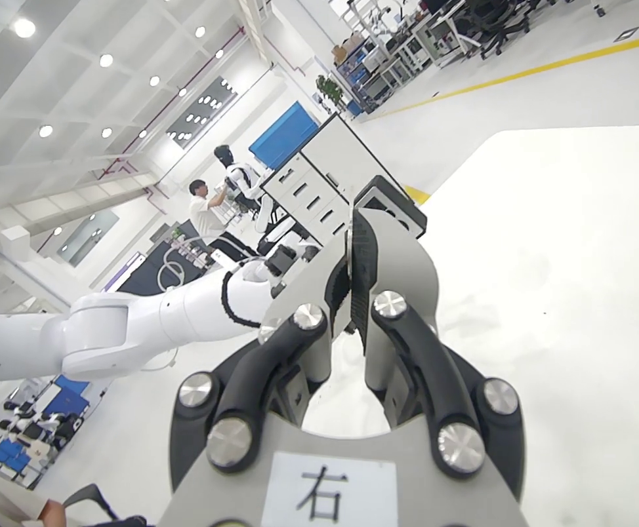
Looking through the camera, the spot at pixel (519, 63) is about 2599 millimeters away.
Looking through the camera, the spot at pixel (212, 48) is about 5370 millimeters away.
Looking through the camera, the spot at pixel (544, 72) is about 2122 millimeters away.
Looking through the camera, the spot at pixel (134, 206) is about 5491 millimeters away.
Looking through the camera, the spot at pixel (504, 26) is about 3293 millimeters away.
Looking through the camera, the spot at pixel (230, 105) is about 5618 millimeters away.
